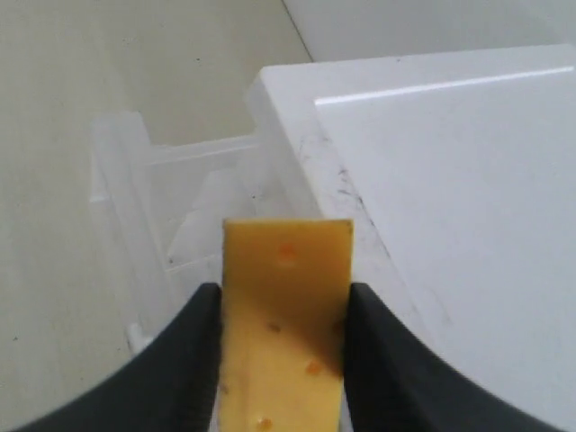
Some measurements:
Prompt: Which is the more distant of pixel 553,169 and the sponge at pixel 286,328?
Response: Pixel 553,169

Prompt: Which is the more distant of the cabinet at pixel 432,180 and pixel 24,49?
Response: Pixel 24,49

Prompt: Which is the more distant of pixel 99,379 and pixel 319,145?
Response: Pixel 99,379

Prompt: Which is the more distant of pixel 522,381 and pixel 422,174?
Response: Pixel 422,174

Prompt: Estimate the camera's range to pixel 439,278.
Response: 17.5 centimeters

Prompt: Give me the direct distance from the cabinet at pixel 432,180 to the sponge at pixel 286,328.
Response: 12.0 centimeters

